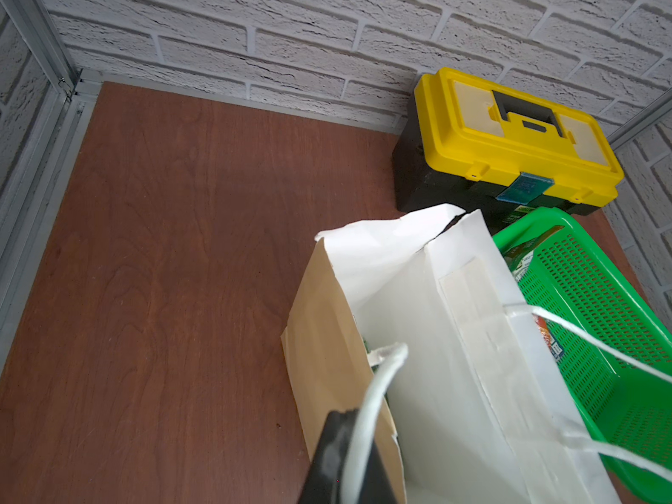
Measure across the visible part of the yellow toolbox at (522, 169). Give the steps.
Actual span ≈ 37.2 cm
Edges: (402, 132), (614, 198)
Apparent span = √((614 - 402)² + (198 - 132)²) = 222 px
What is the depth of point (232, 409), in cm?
34.2
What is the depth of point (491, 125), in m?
0.421
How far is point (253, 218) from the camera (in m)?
0.452
